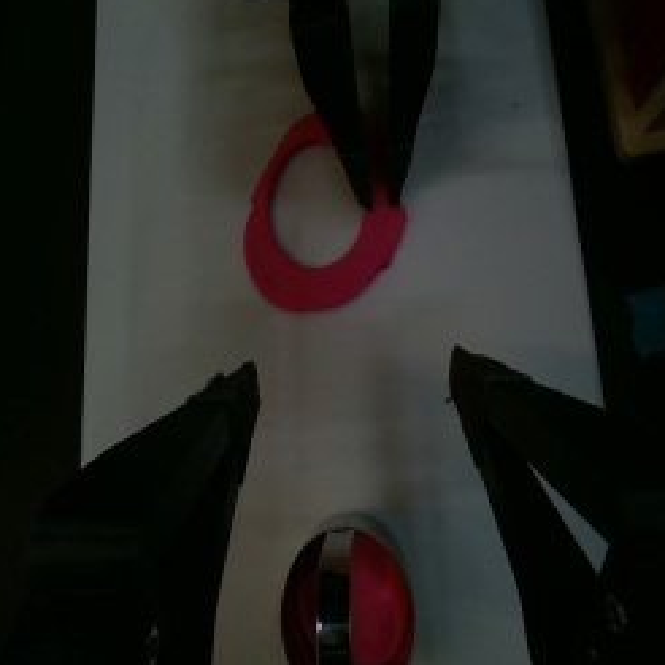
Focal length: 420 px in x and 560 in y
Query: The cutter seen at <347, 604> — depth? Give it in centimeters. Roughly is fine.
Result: 14 cm
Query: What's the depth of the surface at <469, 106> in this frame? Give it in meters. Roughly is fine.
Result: 0.22 m
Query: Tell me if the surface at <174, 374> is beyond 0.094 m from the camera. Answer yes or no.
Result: yes
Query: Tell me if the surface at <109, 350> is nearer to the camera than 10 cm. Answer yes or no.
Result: no
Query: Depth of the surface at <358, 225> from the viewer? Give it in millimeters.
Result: 216 mm
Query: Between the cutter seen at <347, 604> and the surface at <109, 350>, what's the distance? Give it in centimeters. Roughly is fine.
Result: 16 cm
